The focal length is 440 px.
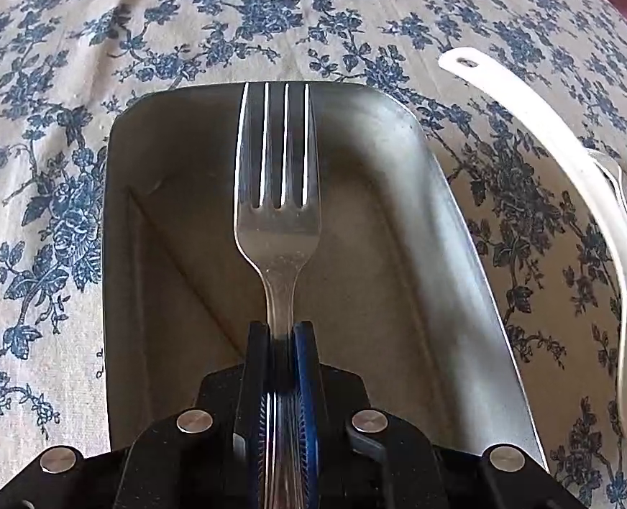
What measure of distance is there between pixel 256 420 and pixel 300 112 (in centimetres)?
12.3

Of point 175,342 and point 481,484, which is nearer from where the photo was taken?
point 481,484

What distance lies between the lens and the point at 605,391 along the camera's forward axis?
7.42 inches

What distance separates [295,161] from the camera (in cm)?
15.5

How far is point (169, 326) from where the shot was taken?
0.551ft

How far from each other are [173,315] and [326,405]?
0.100 metres

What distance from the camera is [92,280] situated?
171 mm

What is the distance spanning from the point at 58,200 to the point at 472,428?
207mm

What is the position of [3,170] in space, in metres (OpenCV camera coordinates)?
(-0.162, -0.042, 0.188)

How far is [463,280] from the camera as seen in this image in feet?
0.506

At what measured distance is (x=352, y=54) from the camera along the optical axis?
0.908 feet

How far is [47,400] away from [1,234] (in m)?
0.084

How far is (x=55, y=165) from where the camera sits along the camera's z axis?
195 millimetres

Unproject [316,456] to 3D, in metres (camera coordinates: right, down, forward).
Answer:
(0.001, 0.037, 0.075)

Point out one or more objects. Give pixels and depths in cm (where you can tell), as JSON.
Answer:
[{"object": "silver stainless-steel fork", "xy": [276, 182], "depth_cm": 15.1}, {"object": "shallow rectangular metal tray", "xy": [463, 240]}]

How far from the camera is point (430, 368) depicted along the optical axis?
0.587 feet

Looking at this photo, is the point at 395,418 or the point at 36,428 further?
the point at 36,428

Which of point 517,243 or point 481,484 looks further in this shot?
point 517,243
